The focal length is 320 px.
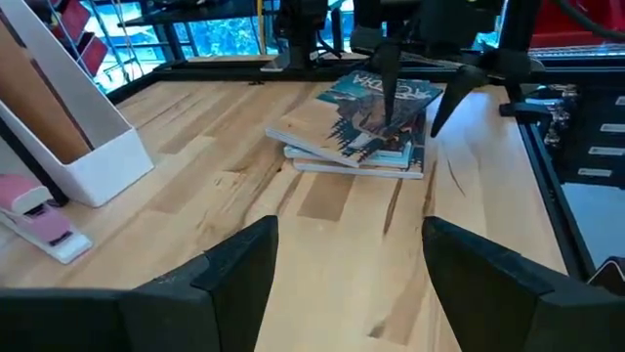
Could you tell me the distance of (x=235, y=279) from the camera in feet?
0.241

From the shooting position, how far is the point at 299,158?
0.392m

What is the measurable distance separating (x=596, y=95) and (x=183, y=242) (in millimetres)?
610

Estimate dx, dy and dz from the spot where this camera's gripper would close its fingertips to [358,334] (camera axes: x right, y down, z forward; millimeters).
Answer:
(20, 90, 111)

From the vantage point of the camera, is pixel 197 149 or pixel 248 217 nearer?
pixel 248 217

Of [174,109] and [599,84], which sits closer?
[599,84]

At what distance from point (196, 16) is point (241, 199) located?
7.222 feet

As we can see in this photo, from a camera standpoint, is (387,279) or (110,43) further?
(110,43)

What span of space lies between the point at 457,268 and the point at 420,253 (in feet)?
0.643

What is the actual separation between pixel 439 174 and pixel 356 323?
0.195 metres

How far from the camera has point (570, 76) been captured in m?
0.477

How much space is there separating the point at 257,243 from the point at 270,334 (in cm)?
16.9

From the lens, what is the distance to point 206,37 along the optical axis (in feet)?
10.217

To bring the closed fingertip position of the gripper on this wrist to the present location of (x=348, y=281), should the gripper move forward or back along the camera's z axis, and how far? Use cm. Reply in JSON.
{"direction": "forward", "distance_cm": 14.6}

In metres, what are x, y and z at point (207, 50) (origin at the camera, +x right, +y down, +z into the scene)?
(-1.092, -1.304, 3.185)

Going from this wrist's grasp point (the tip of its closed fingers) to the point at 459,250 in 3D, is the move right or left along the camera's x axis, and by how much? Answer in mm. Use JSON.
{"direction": "right", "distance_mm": 27}

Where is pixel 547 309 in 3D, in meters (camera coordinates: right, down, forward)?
(0.041, 0.023, 0.055)

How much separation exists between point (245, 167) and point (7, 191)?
0.740ft

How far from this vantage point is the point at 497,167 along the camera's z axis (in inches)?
13.64

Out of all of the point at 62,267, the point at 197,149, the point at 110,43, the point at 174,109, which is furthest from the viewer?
the point at 110,43

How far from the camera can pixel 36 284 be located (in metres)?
0.289

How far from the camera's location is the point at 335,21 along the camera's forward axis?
6.268ft

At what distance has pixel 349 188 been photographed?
34.7cm

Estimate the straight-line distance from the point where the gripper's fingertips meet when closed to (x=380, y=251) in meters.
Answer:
0.177

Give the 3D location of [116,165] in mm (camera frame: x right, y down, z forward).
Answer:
(-240, -16, 379)

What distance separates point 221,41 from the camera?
311.3cm

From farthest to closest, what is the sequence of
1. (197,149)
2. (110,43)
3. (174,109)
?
(110,43), (174,109), (197,149)
